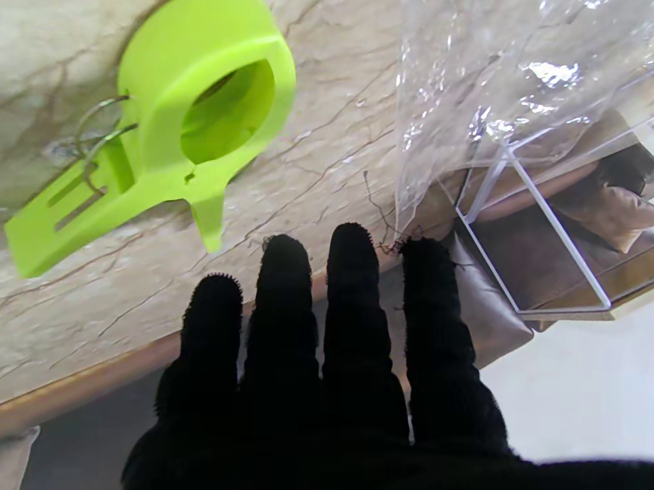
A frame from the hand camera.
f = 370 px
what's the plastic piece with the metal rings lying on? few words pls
on the veined, marble-look surface
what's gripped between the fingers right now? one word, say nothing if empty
Nothing
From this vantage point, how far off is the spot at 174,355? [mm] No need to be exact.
It's 489 millimetres away.
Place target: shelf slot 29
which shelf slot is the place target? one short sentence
The place target is shelf slot 29.
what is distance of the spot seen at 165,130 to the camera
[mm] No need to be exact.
About 122 millimetres.
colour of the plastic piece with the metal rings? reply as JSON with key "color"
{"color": "green"}
